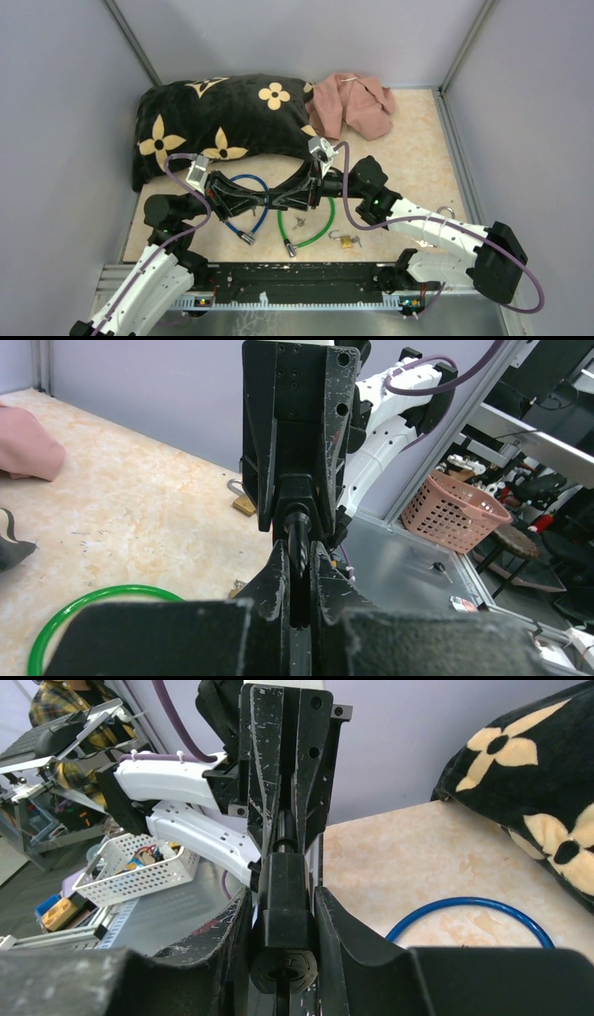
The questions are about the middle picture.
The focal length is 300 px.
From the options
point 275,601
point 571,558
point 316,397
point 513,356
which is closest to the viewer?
point 275,601

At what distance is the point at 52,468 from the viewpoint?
0.52 metres

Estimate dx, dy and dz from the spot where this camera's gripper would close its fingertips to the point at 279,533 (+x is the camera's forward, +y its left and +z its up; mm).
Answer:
(7, 11, 6)

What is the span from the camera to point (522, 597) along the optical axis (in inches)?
104.75

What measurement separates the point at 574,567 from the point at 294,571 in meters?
3.95

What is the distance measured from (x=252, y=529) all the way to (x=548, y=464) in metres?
0.82

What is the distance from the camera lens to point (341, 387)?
19.3 cm

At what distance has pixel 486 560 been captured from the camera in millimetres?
1985

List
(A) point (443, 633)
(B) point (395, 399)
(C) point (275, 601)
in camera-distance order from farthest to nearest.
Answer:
1. (B) point (395, 399)
2. (C) point (275, 601)
3. (A) point (443, 633)

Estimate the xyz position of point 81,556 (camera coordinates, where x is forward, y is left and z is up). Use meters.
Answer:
(0.442, 0.325, -0.072)

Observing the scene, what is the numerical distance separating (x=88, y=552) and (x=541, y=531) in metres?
4.85

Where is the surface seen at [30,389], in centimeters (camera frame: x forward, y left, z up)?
(76.8, 69.6, 30.5)

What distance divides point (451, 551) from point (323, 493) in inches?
36.23

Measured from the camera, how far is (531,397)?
0.79 metres

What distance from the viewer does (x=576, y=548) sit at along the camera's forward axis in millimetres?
3198

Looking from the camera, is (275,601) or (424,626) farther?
(275,601)

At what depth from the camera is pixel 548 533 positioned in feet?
11.02

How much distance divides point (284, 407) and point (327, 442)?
50mm

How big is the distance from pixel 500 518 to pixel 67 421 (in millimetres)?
1145

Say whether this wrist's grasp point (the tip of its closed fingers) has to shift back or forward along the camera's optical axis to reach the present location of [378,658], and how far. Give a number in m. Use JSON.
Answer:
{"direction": "back", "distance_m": 0.112}

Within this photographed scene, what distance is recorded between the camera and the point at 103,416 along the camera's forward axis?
2.738ft

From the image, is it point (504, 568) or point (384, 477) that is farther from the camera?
point (504, 568)

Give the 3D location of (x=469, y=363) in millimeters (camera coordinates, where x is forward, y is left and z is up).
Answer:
(697, -390, 337)

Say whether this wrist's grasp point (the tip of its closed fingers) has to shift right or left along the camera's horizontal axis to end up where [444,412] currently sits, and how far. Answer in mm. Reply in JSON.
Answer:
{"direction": "right", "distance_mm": 240}

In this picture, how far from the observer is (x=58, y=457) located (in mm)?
535

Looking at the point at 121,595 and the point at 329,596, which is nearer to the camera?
the point at 329,596

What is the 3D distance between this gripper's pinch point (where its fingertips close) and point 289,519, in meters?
0.02
